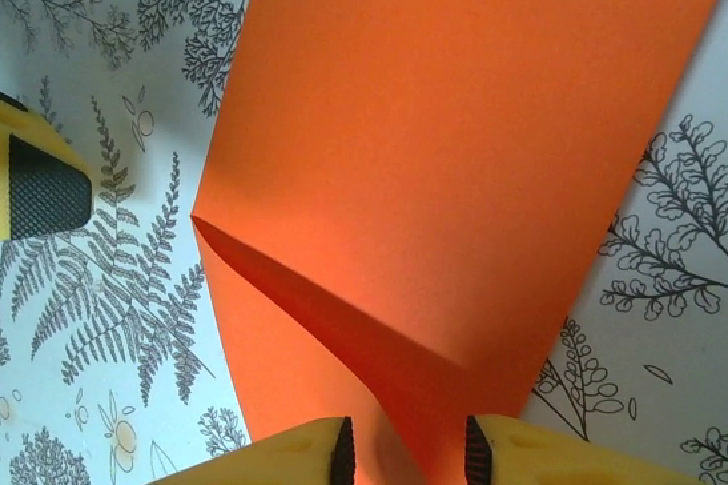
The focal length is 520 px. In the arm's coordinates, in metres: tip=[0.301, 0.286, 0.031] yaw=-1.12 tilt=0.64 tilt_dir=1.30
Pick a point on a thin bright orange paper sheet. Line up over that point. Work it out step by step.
Thin bright orange paper sheet: at (449, 89)
Spot straight below the gripper: (448, 412)
Offset right in the image ≈ 0.001 m
Offset up in the image ≈ 0.065 m
Image right, in the arm's axes = (cos(yaw), sin(yaw)) = (cos(-1.12), sin(-1.12)) = (0.436, -0.900)
Image up, in the arm's axes = (-sin(yaw), cos(yaw)) = (0.900, 0.436)
Move = offset right × image right + offset up × image up = 0.001 × (0.436, -0.900) + 0.065 × (0.900, 0.436) = (0.059, 0.027) m
New position = tip + move = (0.301, 0.286) + (0.059, 0.027) = (0.360, 0.313) m
Length of the move = √(0.059² + 0.027²) = 0.065 m
Lined up already (within 0.02 m)? 0.065 ≥ 0.02, so no
